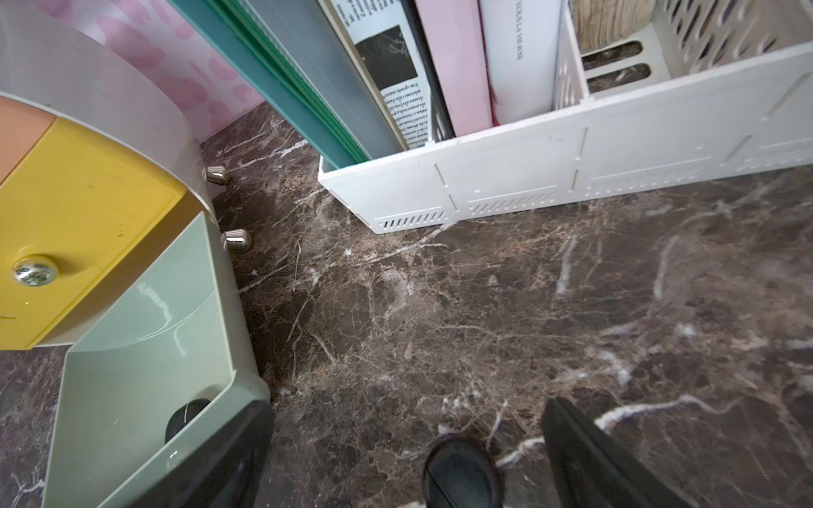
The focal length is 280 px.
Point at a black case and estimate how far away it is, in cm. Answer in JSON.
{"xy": [462, 473], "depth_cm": 17.2}
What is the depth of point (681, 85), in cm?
12.5
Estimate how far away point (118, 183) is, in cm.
21.6
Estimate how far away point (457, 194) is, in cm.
20.7
